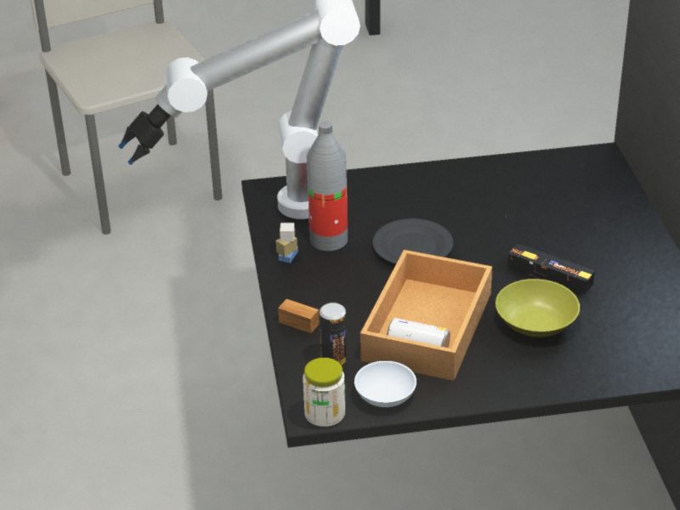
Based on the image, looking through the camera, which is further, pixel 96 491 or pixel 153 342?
pixel 153 342

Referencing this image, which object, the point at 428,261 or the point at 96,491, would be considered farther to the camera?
the point at 96,491

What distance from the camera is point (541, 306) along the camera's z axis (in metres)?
3.053

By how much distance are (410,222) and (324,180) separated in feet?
0.919

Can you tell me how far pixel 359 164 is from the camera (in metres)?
4.690

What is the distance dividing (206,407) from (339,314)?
3.343 ft

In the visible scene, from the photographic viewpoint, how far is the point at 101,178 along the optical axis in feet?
14.041

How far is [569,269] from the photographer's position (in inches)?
122.30

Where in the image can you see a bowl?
(537, 307)

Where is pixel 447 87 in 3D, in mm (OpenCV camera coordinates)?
(387, -601, 5082)

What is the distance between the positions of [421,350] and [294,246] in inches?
19.15

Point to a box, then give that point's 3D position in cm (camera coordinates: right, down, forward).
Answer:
(551, 269), at (46.5, 3.1, 311.0)

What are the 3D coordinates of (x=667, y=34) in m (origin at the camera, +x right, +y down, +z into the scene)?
(0.728, -0.490, 3.141)

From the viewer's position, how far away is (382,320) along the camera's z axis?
301.0 centimetres

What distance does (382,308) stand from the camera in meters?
2.982

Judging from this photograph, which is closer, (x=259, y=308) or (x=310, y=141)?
(x=310, y=141)

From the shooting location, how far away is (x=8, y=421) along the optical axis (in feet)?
12.241

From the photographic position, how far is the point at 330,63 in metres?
3.133

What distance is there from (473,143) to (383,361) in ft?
6.670
